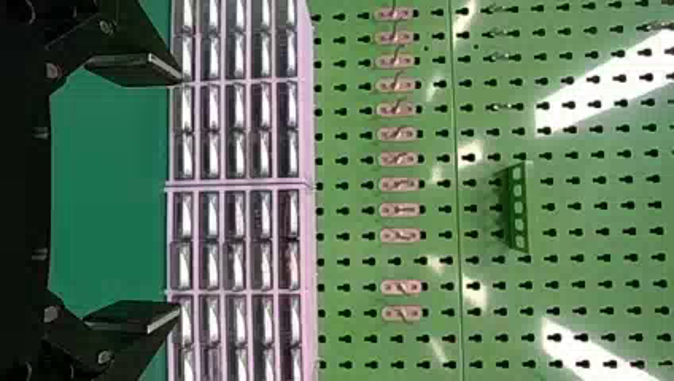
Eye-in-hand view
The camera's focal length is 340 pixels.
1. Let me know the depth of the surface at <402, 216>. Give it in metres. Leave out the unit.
0.671
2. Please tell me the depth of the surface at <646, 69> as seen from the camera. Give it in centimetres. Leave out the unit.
66.0
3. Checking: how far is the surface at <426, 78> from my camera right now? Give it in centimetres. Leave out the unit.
68.3
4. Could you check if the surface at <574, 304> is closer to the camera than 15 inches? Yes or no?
no
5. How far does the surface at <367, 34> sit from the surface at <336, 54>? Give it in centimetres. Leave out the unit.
7.7
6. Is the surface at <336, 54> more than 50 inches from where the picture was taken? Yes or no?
no
